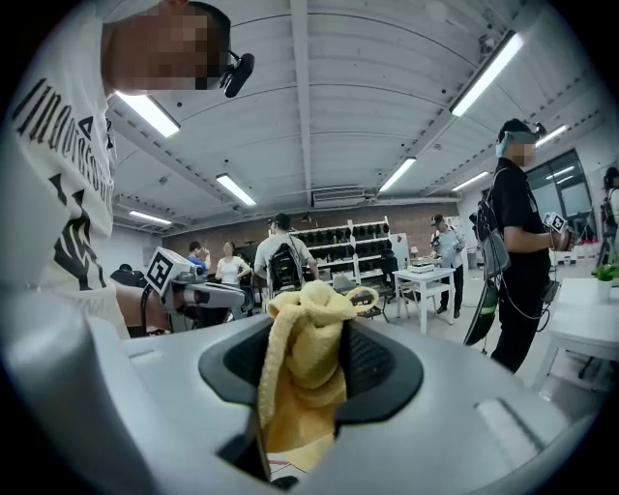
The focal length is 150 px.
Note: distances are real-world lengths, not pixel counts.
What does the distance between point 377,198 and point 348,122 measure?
9.321 ft

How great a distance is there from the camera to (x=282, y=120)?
1528mm

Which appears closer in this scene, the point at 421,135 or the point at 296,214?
the point at 421,135

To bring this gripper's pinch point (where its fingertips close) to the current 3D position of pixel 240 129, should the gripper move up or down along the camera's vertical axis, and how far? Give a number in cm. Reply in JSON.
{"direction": "up", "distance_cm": 157.2}

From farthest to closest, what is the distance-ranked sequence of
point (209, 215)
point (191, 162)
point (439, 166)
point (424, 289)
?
point (209, 215) → point (439, 166) → point (191, 162) → point (424, 289)

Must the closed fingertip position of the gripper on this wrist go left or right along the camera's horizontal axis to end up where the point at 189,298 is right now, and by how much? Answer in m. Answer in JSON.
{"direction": "left", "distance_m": 0.204}

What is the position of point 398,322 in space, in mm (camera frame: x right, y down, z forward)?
(1398, 1283, 1969)

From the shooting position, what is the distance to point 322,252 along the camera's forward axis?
3.633 m

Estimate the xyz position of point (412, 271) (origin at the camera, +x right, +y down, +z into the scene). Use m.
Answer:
(1.512, 0.427, 1.919)

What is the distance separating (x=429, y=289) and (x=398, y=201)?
3189mm

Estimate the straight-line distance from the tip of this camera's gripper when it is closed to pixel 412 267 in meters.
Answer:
2.394

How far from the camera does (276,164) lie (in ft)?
7.996

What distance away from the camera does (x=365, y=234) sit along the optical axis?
362.2 centimetres

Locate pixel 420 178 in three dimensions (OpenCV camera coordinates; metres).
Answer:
(2.978, -1.782, 3.274)

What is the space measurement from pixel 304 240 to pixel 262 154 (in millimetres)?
2183

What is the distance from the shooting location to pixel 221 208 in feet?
12.614

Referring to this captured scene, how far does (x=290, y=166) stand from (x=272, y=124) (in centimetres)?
101.5

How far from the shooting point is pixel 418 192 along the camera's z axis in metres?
4.072

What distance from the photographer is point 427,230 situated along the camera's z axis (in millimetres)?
4075

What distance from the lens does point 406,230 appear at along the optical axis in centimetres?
410.4

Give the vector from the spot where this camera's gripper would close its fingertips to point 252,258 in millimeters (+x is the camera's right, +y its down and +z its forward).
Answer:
(-1616, 377, 3704)

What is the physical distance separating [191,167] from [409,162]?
378.0 cm

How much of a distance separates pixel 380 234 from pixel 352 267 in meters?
1.140

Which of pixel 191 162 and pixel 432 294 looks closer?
pixel 432 294

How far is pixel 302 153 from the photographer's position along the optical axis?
7.296 ft

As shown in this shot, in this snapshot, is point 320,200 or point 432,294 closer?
point 432,294

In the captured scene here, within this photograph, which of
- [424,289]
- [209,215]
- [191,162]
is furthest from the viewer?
[209,215]
